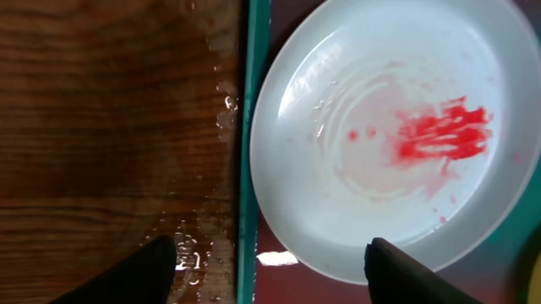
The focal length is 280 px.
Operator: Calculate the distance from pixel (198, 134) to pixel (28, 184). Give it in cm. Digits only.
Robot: 9.7
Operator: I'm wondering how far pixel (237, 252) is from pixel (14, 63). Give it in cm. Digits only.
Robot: 16.0
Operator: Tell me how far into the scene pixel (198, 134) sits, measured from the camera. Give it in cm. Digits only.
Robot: 16.0
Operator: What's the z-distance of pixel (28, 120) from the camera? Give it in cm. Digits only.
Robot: 14.3
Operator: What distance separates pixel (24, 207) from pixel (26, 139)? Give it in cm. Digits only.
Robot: 3.9
